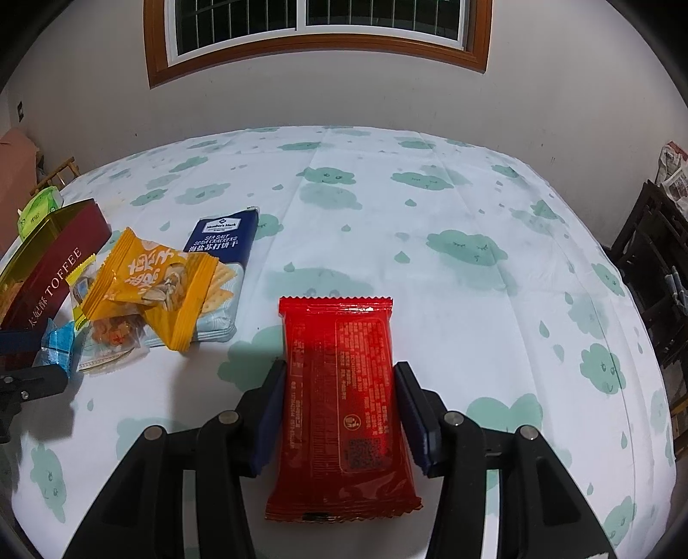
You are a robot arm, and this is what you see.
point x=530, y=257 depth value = 0.192 meters
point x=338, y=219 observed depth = 0.211 meters
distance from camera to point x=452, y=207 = 0.235 meters
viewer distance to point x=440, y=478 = 0.093 meters
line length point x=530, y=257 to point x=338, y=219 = 0.177 meters
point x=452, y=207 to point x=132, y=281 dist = 0.268 meters
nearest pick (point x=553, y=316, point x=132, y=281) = point x=132, y=281
